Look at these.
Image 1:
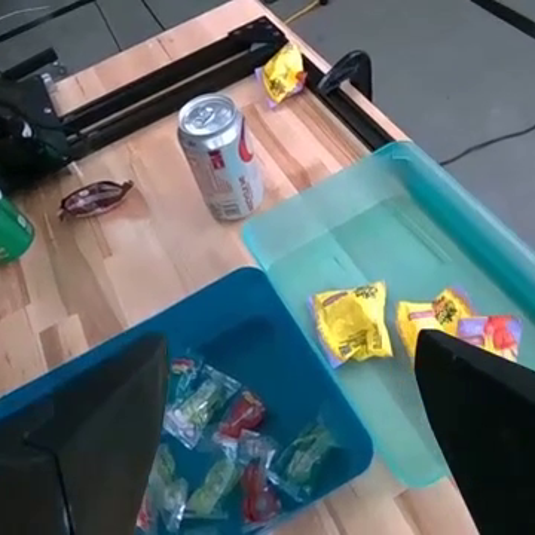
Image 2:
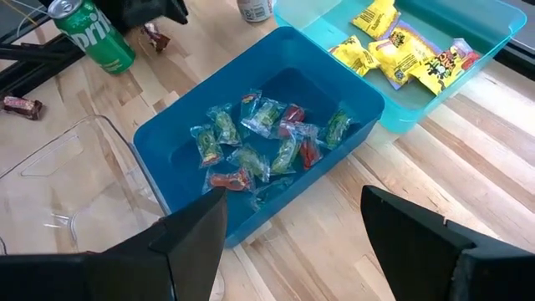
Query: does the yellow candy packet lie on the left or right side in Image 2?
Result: right
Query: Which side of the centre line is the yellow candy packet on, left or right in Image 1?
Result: right
